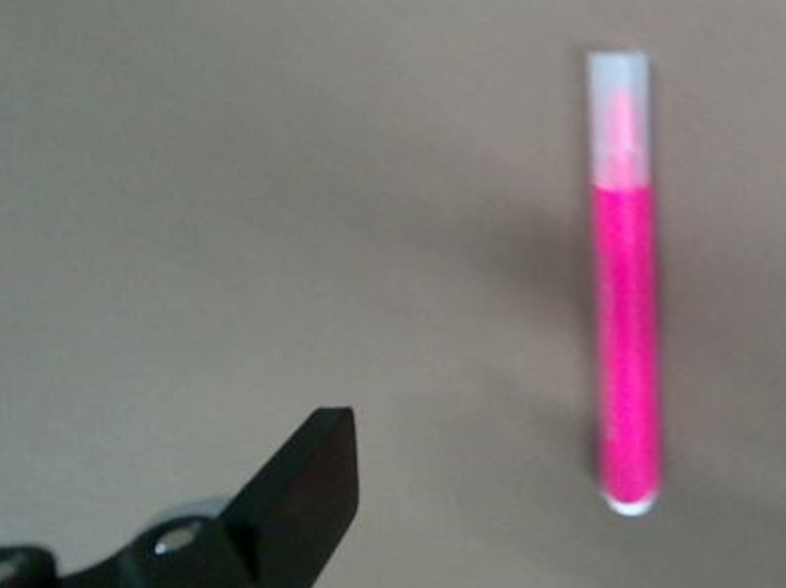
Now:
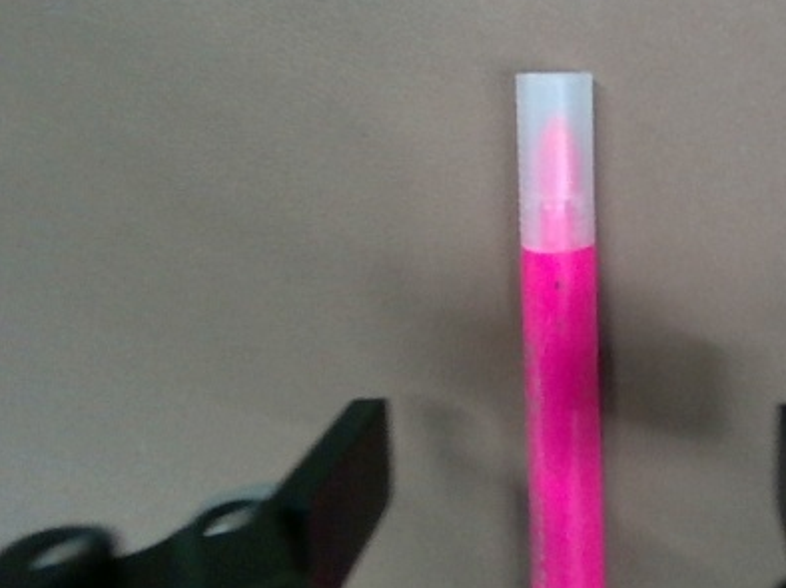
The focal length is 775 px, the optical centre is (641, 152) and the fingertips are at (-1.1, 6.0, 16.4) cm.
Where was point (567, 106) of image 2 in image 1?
[629, 81]
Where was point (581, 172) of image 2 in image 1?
[639, 129]
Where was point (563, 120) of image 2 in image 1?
[626, 91]
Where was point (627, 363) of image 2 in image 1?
[673, 274]
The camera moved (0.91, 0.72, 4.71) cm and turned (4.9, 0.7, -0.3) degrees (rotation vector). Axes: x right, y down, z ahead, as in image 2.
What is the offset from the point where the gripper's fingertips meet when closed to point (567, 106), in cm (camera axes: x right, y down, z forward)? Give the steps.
In image 1: (629, 81)
Lens distortion: small
Corrected for the turn = (629, 81) rotated by (-4.9, -0.7, 0.3) degrees = (620, 147)
Parallax in x = 620 − 567 = 53 px
Pixels from centre = 620 − 641 = -21 px
Depth = (focal length × move right − pixels from centre × move ahead) ÷ parallax = (775 × 0.91 − (-21) × 4.71) ÷ 53 = (705.25 − (-98.91)) ÷ 53 = 804.16 ÷ 53 = 15.2 cm
Right of the camera = (x − centre x) × depth ÷ focal length = (567 − 641) × 15.2 ÷ 775 = -1.5 cm
Down from the camera = (y − centre y) × depth ÷ focal length = (106 − 152) × 15.2 ÷ 775 = -0.9 cm
From the fingertips = (right, down, depth) − fingertips = (-1.5, -0.9, 15.2) − (-1.1, 6.0, 16.4) = (-0.4, -6.9, -1.2) cm
Between the fingers? no
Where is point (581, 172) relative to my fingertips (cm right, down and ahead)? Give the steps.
In image 1: (639, 129)
Lens distortion: small
Corrected for the turn = (639, 129) rotated by (-4.9, -0.7, 0.3) degrees = (629, 195)
Parallax in x = 629 − 581 = 48 px
Pixels from centre = 629 − 641 = -12 px
Depth = (focal length × move right − pixels from centre × move ahead) ÷ parallax = (775 × 0.91 − (-12) × 4.71) ÷ 48 = (705.25 − (-56.52)) ÷ 48 = 761.77 ÷ 48 = 15.9 cm
Right of the camera = (x − centre x) × depth ÷ focal length = (581 − 641) × 15.9 ÷ 775 = -1.2 cm
Down from the camera = (y − centre y) × depth ÷ focal length = (172 − 152) × 15.9 ÷ 775 = 0.4 cm
From the fingertips = (right, down, depth) − fingertips = (-1.2, 0.4, 15.9) − (-1.1, 6.0, 16.4) = (-0.1, -5.6, -0.5) cm
Between the fingers? no
